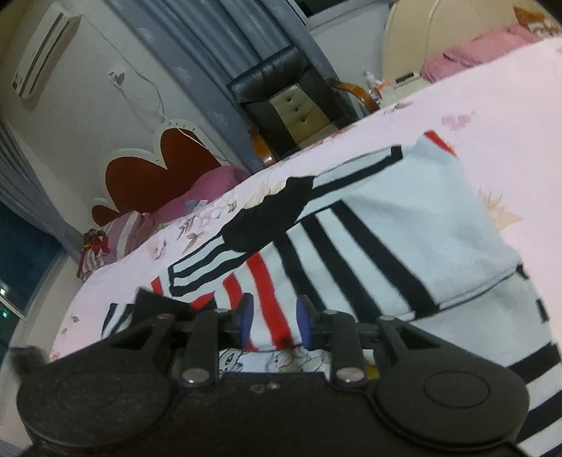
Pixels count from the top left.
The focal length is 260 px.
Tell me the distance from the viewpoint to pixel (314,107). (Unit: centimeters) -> 118.8cm.
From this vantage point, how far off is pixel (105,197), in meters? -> 1.837m.
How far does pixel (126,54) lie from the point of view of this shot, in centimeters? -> 115.3cm.
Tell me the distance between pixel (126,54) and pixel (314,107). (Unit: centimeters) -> 124.8cm.
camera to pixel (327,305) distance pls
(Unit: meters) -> 0.210m.
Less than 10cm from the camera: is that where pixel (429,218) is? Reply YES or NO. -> NO.
